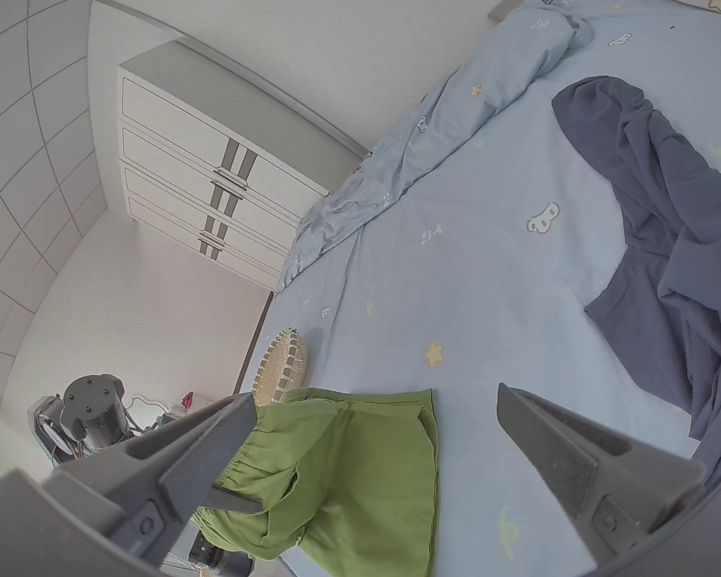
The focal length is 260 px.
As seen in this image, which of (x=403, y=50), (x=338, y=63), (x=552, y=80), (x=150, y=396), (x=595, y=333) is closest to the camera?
(x=595, y=333)

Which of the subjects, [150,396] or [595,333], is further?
[150,396]

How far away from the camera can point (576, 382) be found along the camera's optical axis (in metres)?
0.190

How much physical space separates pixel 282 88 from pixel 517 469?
198.3 cm

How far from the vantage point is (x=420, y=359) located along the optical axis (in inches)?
14.85

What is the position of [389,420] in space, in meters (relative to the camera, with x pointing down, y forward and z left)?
(0.185, 0.347, -0.039)

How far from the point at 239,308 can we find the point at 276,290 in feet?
7.384

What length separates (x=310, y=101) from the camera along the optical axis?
1441 mm

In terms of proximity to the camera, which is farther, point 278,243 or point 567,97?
point 278,243

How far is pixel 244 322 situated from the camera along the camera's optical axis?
338.5 centimetres

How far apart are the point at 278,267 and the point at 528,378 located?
226.1 centimetres

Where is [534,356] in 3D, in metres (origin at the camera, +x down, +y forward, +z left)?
(0.073, 0.237, -0.179)

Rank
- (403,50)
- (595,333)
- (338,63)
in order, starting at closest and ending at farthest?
(595,333) → (403,50) → (338,63)

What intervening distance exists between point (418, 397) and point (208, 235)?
7.630ft

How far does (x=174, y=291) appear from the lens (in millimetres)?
3035

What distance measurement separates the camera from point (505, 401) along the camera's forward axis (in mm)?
85

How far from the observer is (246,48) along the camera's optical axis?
3.775ft

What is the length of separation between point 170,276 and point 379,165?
135.22 inches

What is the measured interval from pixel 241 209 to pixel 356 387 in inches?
65.48

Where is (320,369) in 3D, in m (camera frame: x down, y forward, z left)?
(0.195, 0.621, 0.096)

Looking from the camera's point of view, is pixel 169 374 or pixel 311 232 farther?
pixel 169 374

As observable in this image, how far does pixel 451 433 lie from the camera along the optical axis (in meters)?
0.278

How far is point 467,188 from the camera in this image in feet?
1.483
